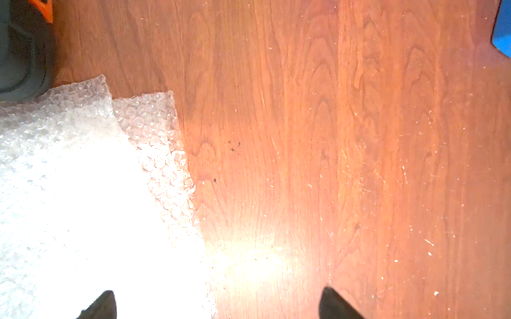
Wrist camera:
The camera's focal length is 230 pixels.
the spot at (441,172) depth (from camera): 13 inches
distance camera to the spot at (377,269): 12 inches
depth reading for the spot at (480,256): 15 inches
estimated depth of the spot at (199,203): 9 inches
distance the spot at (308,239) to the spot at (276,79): 6 inches
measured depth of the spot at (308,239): 11 inches
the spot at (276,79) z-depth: 10 inches
